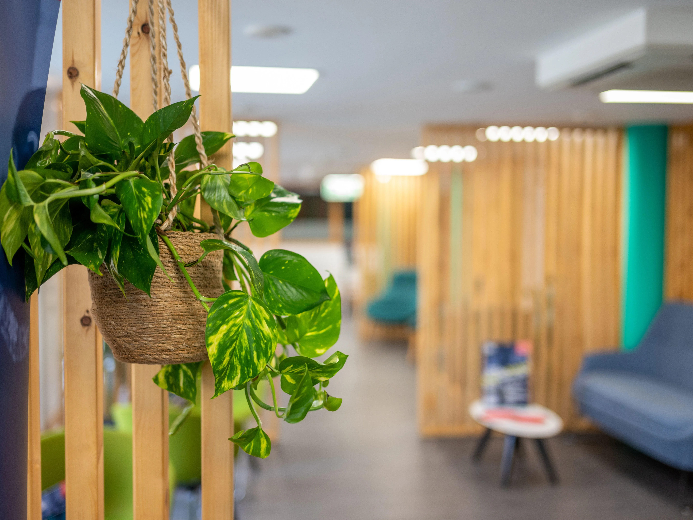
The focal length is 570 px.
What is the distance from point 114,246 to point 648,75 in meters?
2.76

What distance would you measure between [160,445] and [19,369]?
1.22ft

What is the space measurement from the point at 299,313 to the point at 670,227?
4.85 m

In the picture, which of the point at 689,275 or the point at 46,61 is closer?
the point at 46,61

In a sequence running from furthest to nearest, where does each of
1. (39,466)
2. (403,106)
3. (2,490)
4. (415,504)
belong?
(403,106)
(415,504)
(39,466)
(2,490)

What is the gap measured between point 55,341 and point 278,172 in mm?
2389

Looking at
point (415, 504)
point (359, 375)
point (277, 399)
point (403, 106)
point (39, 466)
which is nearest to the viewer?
point (39, 466)

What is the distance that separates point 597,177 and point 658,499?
104 inches

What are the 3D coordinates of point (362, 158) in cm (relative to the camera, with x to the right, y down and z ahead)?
(23, -145, 808)

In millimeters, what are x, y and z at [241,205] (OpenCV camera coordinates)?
(-189, -98, 1021)

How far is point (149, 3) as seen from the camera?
4.03ft

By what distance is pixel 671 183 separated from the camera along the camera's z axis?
4904 mm

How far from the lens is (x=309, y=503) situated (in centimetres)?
364

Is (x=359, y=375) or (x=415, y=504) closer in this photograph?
(x=415, y=504)

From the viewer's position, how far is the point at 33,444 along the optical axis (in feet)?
4.18

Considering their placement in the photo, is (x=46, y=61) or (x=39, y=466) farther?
(x=39, y=466)

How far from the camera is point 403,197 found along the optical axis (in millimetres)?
9067

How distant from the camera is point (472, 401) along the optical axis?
4955 mm

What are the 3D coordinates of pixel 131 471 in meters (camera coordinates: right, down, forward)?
(-0.88, 0.86, 2.32)

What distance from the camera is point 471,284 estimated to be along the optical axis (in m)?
4.96

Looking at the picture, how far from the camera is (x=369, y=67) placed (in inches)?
126

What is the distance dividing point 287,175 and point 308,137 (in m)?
5.07

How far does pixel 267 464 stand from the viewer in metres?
4.27
